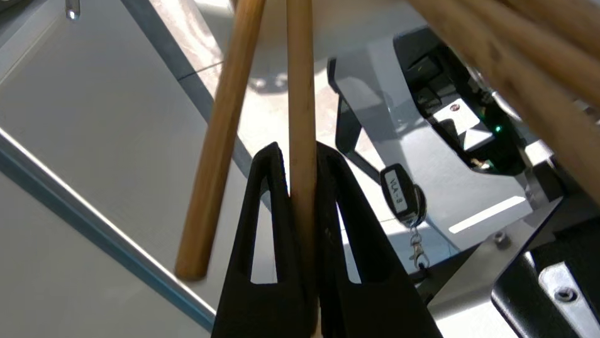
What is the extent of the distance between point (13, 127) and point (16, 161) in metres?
0.035

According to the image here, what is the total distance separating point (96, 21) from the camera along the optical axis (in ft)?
1.816

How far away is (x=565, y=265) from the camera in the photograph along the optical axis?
0.841ft

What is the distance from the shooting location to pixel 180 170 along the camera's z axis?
0.641 meters

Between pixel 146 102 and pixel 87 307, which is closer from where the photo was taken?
pixel 87 307

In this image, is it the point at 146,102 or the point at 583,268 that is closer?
the point at 583,268

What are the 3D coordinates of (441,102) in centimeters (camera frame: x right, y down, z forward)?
(19.1, -9.2, 58.4)

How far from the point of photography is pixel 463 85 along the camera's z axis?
581 millimetres

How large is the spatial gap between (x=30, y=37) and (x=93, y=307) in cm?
30.8

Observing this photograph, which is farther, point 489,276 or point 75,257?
point 75,257

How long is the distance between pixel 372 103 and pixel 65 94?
37.8 cm

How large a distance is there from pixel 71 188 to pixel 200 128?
1.139 feet

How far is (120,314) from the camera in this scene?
0.431 meters

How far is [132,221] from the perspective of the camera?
19.52 inches

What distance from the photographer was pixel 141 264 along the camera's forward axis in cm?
48.7

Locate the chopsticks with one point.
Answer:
[300,71]

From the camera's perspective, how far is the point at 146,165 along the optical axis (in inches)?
21.91

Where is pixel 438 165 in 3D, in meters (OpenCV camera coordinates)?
(0.198, -0.005, 0.616)
